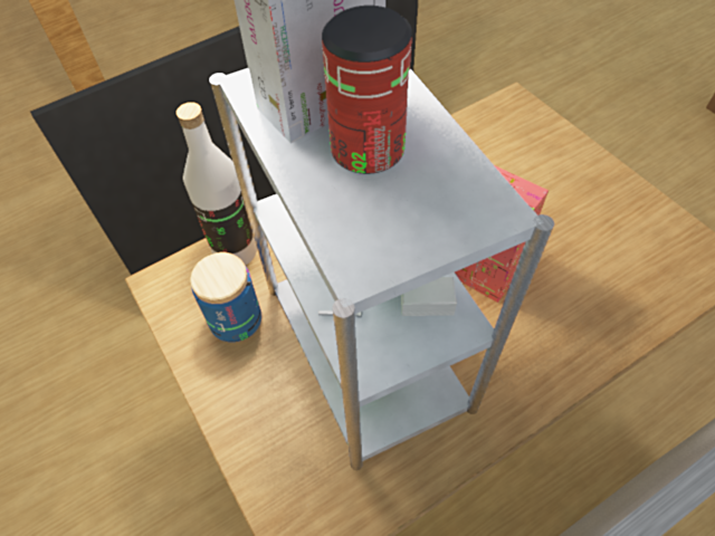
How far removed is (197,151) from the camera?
2.511ft

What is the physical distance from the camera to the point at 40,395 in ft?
5.068

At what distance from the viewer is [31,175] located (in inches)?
79.16

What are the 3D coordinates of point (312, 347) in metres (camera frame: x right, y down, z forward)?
(-0.067, 0.117, 0.853)

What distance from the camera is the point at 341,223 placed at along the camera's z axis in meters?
0.479

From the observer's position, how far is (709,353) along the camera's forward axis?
5.190 ft

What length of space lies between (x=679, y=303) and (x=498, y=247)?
572mm

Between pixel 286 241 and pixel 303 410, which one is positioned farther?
pixel 303 410

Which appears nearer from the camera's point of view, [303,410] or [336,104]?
[336,104]

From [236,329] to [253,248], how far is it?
6.42 inches

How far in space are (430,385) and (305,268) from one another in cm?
26.2

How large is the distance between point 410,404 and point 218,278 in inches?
12.41

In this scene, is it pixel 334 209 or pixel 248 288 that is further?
pixel 248 288

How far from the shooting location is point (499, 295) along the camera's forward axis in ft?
2.923

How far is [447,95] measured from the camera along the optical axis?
7.163ft

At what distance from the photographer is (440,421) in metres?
0.796

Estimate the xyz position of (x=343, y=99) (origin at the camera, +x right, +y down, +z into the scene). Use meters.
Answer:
(-0.011, -0.128, 0.444)
